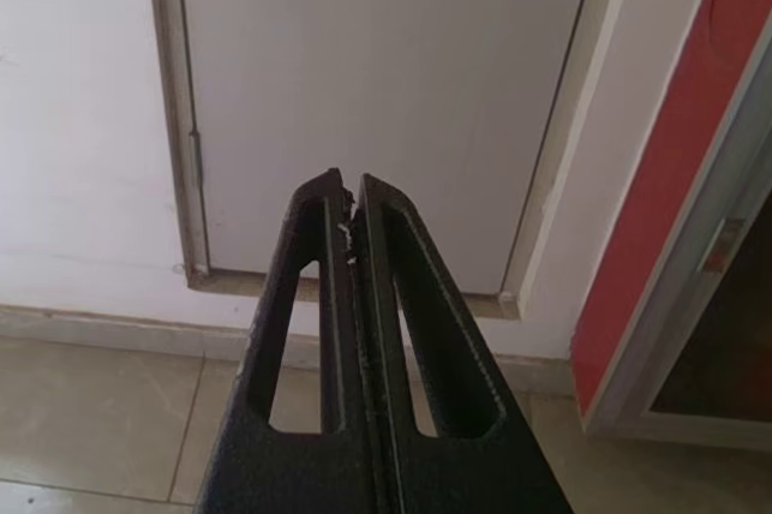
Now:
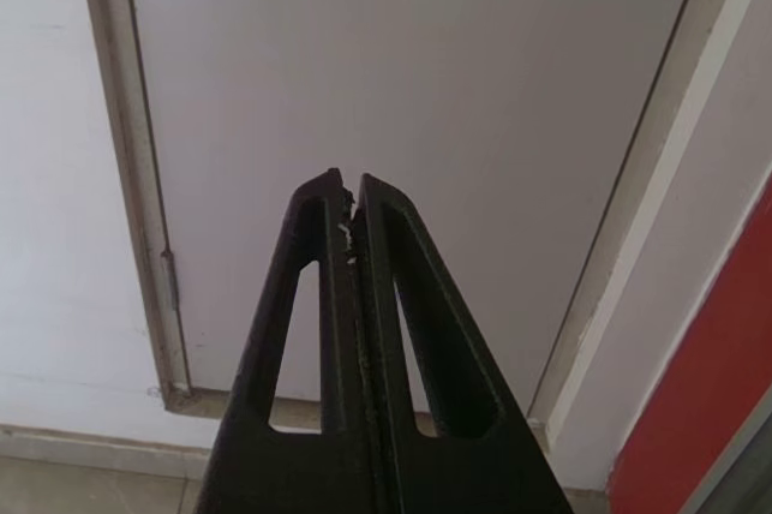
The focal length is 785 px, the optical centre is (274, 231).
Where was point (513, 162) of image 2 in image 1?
[481, 42]
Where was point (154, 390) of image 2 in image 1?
[178, 268]
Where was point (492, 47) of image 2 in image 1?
out of view
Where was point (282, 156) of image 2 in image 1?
[292, 40]
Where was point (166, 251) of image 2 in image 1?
[193, 131]
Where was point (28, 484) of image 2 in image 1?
[65, 361]
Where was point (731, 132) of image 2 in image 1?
[652, 5]
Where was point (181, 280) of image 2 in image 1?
[205, 161]
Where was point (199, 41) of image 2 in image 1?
out of view
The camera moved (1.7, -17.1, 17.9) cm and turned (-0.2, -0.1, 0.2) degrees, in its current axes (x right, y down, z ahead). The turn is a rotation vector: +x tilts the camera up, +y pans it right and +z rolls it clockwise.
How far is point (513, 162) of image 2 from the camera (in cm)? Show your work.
Match in image 1: (481, 42)
Lens distortion: small
Corrected for the turn = (481, 42) rotated by (0.2, 0.1, -0.2) degrees = (482, 38)
Disparity in y = 38 - 162 = -124 px
Pixels from centre = 38 - 231 = -193 px
Depth = (focal length * move down - pixels from centre * move ahead) / disparity = (785 * (-17.1) - (-193) * 17.9) / (-124) = (-13423.5 - (-3454.7)) / (-124) = -9968.8 / (-124) = 80.4 cm
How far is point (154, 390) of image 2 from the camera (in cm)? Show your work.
Match in image 1: (178, 268)
Lens distortion: small
Corrected for the turn = (178, 268) rotated by (0.2, 0.1, -0.2) degrees = (180, 266)
Disparity in y = 266 - 390 = -124 px
Pixels from centre = 266 - 231 = 35 px
Depth = (focal length * move down - pixels from centre * move ahead) / disparity = (785 * (-17.1) - 35 * 17.9) / (-124) = (-13423.5 - 626.5) / (-124) = -14050 / (-124) = 113.3 cm
